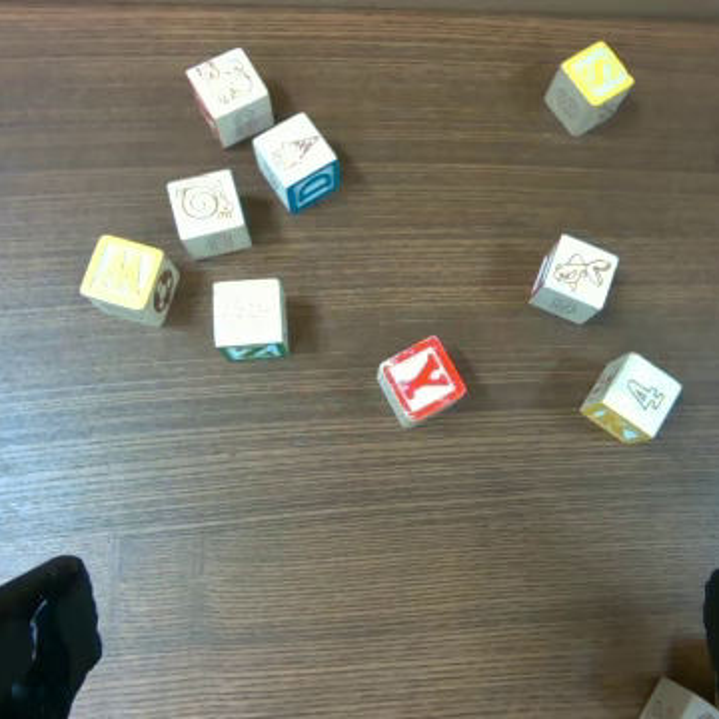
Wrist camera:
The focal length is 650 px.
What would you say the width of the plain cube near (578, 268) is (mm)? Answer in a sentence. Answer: The span of the plain cube near (578, 268) from edge to edge is 34 millimeters.
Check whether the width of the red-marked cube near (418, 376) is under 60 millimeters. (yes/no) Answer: yes
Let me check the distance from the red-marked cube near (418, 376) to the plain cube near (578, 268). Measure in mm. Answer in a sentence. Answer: The actual distance between the red-marked cube near (418, 376) and the plain cube near (578, 268) is close to 94 millimeters.
